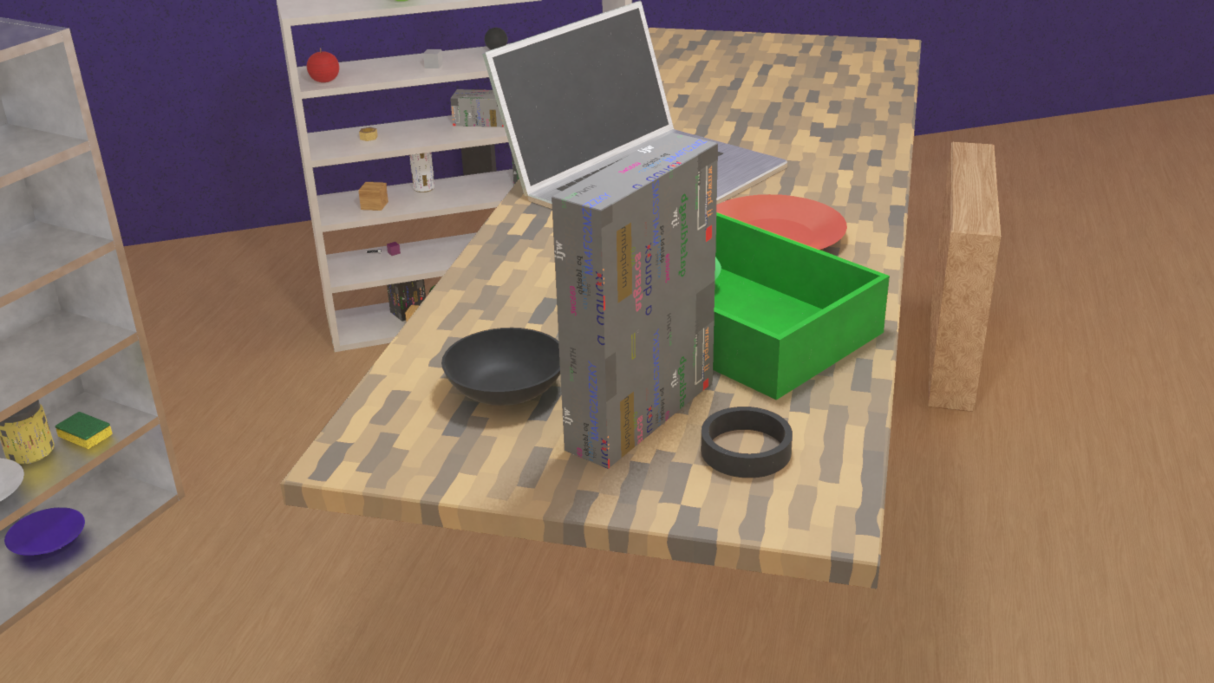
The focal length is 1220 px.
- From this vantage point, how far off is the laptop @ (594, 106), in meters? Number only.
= 1.86
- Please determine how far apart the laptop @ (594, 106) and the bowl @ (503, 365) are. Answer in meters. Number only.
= 0.64
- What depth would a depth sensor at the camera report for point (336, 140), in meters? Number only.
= 2.93
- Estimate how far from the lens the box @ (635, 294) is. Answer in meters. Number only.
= 1.15
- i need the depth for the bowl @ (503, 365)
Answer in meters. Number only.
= 1.37
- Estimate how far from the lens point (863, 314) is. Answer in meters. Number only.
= 1.38
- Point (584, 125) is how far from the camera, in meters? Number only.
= 1.85
